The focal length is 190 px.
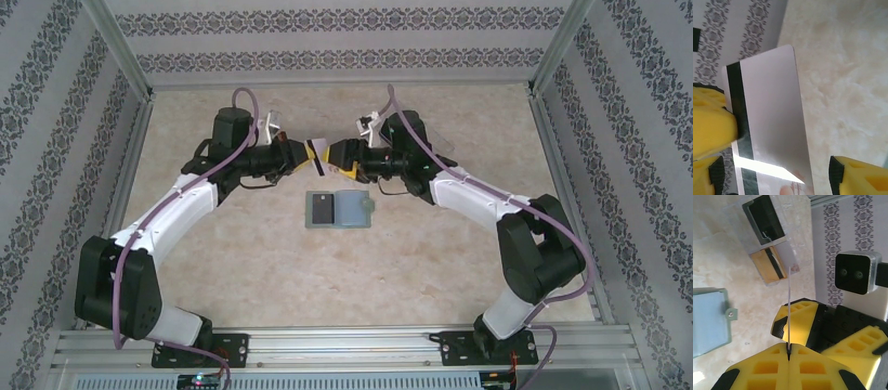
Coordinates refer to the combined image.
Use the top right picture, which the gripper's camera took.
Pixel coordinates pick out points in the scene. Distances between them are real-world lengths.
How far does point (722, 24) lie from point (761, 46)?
147mm

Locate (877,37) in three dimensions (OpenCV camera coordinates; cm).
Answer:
(13.1, -9.1, 28.6)

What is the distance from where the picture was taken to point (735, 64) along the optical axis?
10.3 cm

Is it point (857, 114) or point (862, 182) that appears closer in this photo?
point (862, 182)

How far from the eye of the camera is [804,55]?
0.457m

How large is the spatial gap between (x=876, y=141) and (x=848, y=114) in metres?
0.065

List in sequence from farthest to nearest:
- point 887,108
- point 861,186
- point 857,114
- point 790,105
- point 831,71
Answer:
point 831,71 → point 857,114 → point 887,108 → point 790,105 → point 861,186

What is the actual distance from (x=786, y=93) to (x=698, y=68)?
1.940 ft

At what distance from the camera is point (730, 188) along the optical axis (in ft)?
2.535

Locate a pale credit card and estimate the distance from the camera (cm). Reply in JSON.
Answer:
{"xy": [771, 121], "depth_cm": 9.4}

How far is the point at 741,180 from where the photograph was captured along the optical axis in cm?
11.0

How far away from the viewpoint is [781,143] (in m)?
0.091

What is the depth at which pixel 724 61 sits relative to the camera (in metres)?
0.618

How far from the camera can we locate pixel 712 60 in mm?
599

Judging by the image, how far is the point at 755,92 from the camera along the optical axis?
97 mm

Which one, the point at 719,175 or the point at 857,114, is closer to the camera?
the point at 719,175

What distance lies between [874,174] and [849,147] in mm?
245

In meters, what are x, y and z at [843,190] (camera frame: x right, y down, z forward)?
(0.022, 0.038, 0.078)
